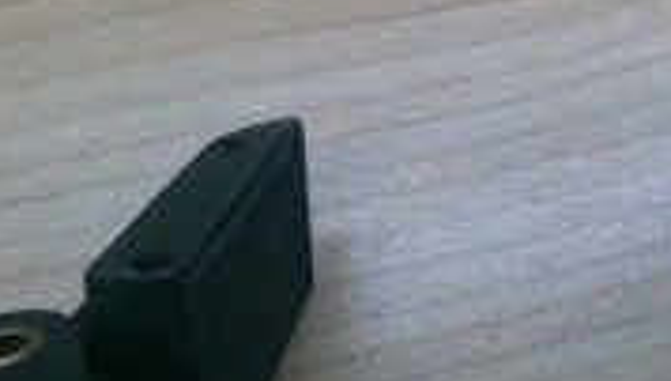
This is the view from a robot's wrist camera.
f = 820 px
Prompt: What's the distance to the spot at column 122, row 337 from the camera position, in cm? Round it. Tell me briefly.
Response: Around 7 centimetres.

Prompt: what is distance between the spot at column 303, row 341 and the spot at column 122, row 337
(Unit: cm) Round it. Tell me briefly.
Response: 4 centimetres

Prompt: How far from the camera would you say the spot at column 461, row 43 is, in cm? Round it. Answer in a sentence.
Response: I'd estimate 13 centimetres.

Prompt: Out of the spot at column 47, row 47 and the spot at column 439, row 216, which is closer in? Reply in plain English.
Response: The spot at column 439, row 216, by the look of it.

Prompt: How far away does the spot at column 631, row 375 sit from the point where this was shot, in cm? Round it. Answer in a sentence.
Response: The depth is 10 centimetres.

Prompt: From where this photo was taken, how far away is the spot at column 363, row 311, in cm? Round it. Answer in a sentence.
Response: It's 11 centimetres away.

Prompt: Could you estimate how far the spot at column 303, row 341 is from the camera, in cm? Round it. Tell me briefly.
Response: Roughly 11 centimetres from the viewpoint.

